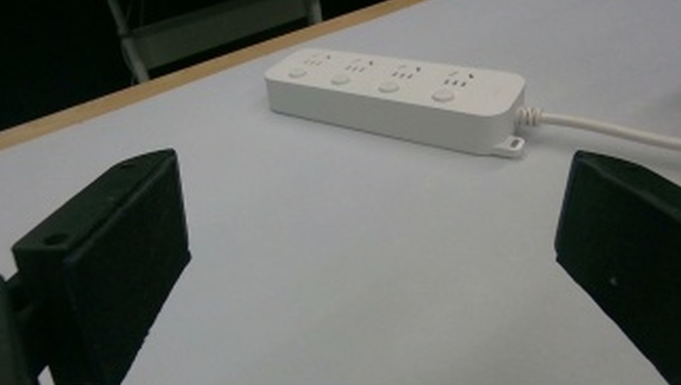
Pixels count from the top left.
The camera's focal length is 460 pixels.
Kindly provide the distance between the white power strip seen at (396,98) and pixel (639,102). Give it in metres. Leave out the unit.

0.184

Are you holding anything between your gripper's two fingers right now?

No, nothing is gripped.

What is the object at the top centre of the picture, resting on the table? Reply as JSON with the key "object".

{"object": "power strip"}

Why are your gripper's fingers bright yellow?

My gripper's fingers aren't bright yellow; they're a very dark, blackish colour.

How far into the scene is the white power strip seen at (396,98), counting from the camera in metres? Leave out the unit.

0.324

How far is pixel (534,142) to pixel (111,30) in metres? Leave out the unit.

1.688

